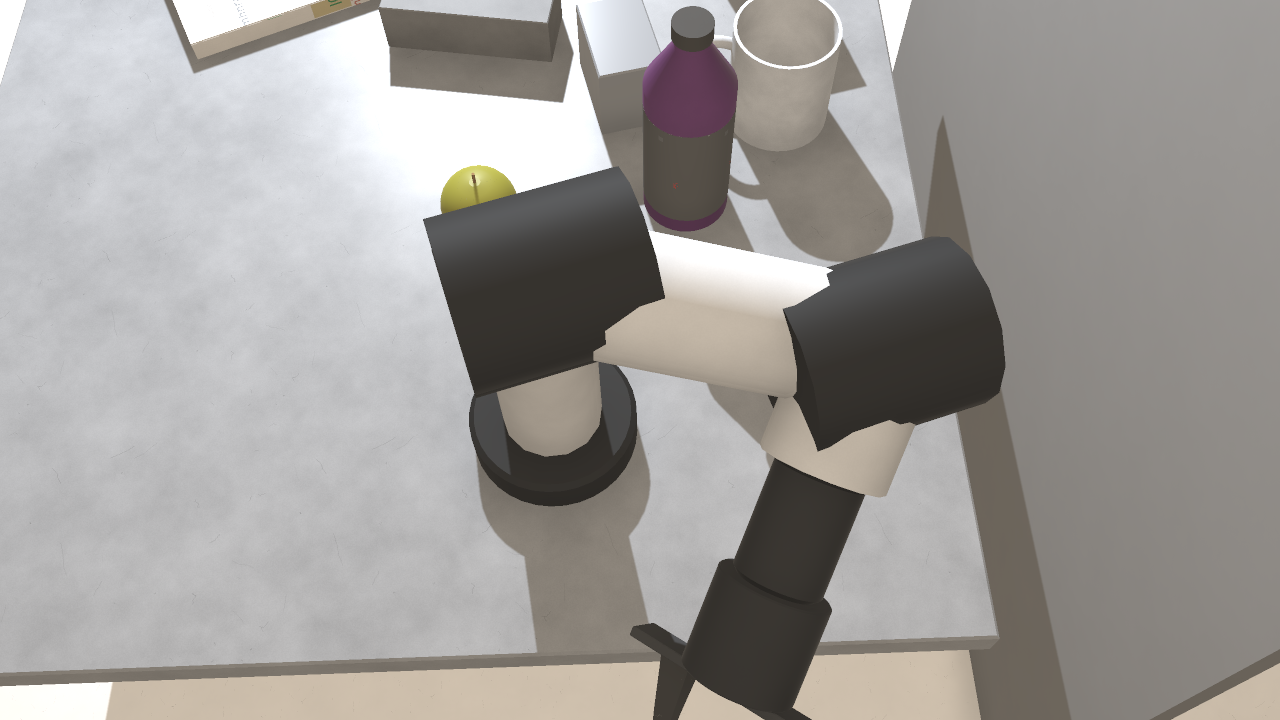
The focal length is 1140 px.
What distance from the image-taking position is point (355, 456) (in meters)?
0.84

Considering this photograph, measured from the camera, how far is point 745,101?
0.94 meters

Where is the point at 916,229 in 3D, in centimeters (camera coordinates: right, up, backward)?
(22.6, 10.7, -93.5)

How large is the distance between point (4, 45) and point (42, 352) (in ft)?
4.84

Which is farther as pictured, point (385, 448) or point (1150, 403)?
point (1150, 403)

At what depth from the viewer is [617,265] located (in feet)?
1.77

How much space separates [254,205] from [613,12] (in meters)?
0.34

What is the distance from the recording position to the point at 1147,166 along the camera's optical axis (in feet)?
3.14

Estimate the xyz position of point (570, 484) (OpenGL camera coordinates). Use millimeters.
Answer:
(-48, -86, -793)

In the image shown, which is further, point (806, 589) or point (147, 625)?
point (147, 625)

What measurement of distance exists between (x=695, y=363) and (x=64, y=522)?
0.52m

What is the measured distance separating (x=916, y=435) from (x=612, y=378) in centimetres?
22.9

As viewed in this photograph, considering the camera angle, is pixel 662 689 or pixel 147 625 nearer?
pixel 662 689

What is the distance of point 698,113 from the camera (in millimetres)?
813

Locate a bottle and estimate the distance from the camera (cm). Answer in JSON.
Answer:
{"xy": [688, 125], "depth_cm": 82.1}

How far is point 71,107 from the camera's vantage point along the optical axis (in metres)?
1.00

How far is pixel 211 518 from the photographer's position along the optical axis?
81.8 cm

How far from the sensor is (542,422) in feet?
2.47
